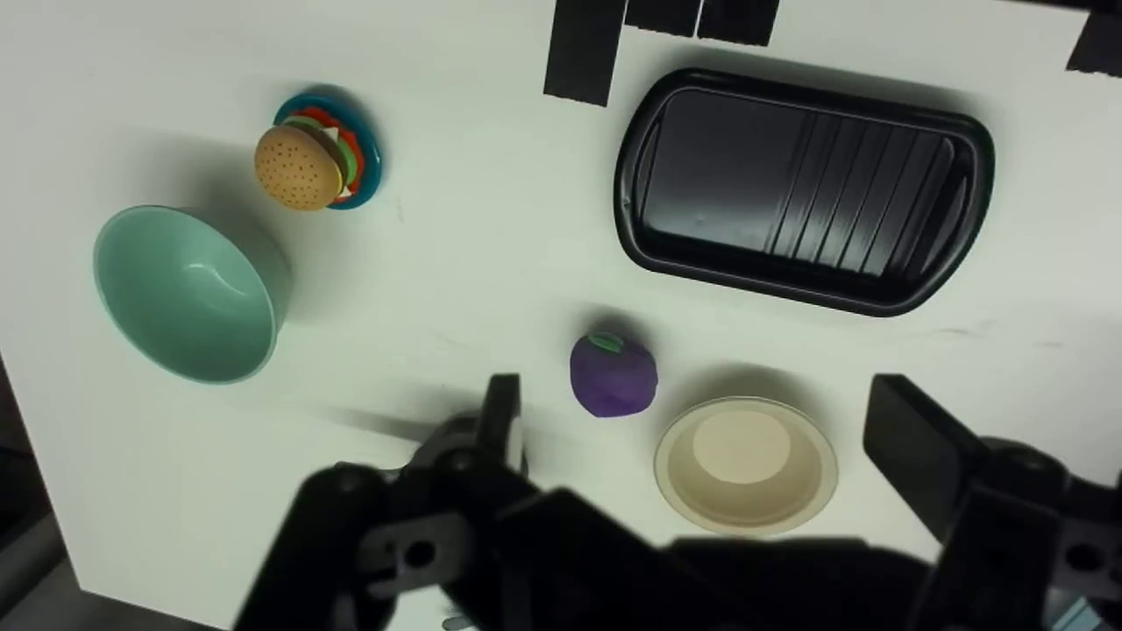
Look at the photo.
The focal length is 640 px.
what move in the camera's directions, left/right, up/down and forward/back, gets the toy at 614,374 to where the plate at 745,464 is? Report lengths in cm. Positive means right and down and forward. +13.1, +9.3, +8.6
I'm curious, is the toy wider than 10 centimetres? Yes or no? no
